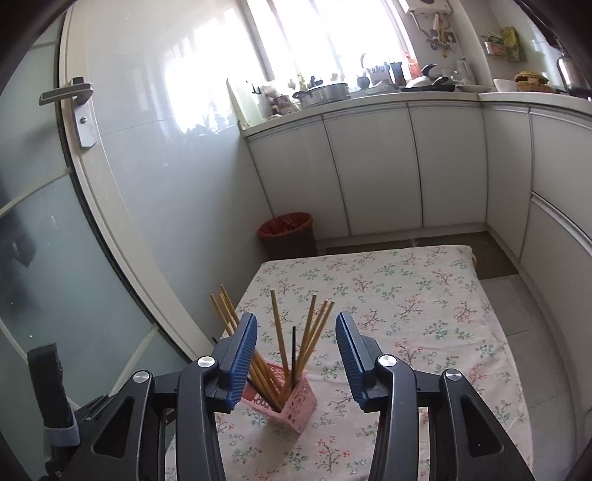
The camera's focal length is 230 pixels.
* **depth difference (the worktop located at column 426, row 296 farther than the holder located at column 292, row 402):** 18 cm.
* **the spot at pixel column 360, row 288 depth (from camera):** 52 cm.
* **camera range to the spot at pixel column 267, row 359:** 43 cm.
